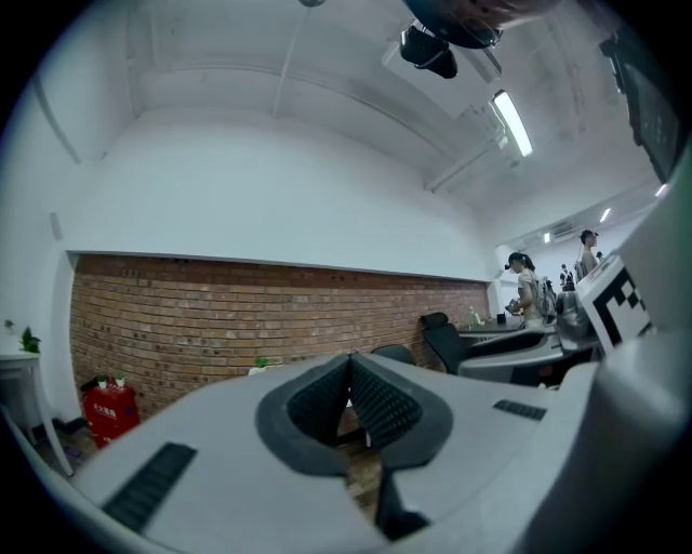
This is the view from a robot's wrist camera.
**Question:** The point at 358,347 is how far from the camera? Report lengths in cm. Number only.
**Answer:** 120.8

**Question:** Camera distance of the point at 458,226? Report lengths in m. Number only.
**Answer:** 2.272

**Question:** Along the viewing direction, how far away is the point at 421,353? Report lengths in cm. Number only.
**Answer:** 148.4

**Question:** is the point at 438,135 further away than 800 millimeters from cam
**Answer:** yes

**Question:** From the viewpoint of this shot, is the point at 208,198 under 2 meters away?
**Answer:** yes

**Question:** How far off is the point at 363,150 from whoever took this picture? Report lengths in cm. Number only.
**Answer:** 163.2

